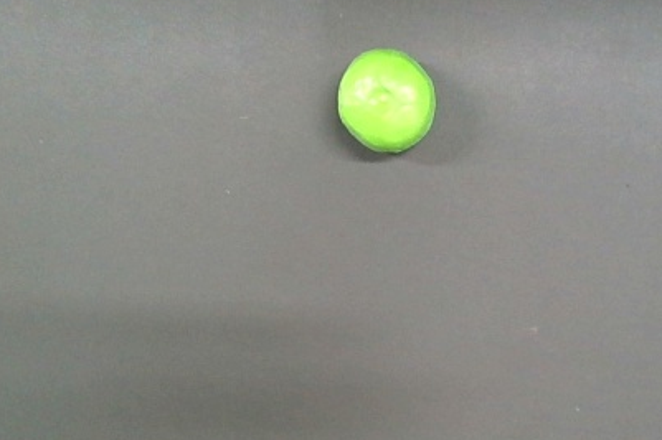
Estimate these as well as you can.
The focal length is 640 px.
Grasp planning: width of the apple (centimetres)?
7.6cm
